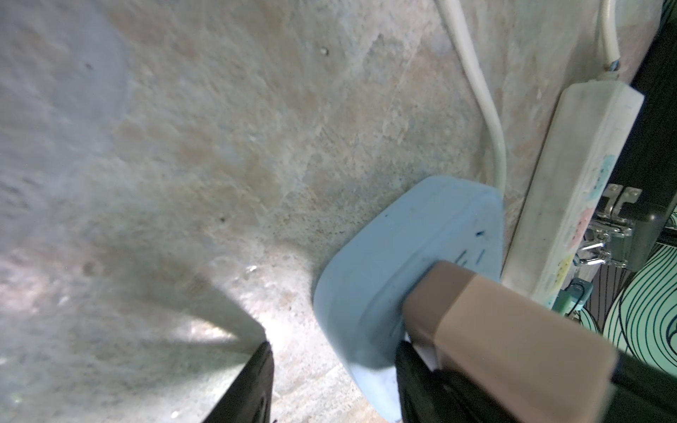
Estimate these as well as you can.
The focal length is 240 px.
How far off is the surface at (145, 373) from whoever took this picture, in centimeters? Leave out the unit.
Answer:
7.3
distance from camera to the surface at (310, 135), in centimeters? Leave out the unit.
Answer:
7.9
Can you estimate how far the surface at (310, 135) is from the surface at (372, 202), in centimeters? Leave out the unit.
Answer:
4.0
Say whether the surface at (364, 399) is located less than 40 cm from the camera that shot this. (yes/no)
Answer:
yes
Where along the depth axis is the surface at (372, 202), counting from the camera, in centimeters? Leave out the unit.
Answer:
10.3
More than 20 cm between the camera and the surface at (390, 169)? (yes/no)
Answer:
no
